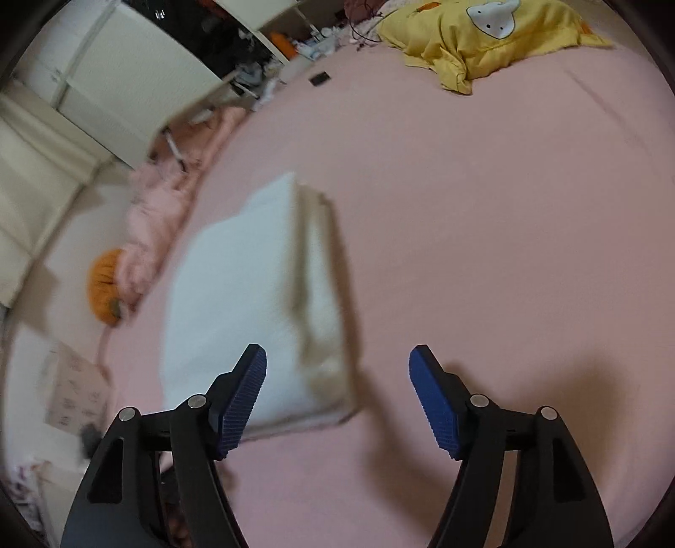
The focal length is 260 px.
(1) From where this photo was taken, how far away is pixel column 512, row 201? Tell me briefly.
Solution: Maybe 162 mm.
(2) Compute the depth of the folded garment at column 253, row 304 in camera coordinates. Answer in a sentence.
Solution: The camera is 198 mm from the folded garment at column 253, row 304.
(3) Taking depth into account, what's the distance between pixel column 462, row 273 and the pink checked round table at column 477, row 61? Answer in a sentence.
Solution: I can't tell, because I don't see any pink checked round table.
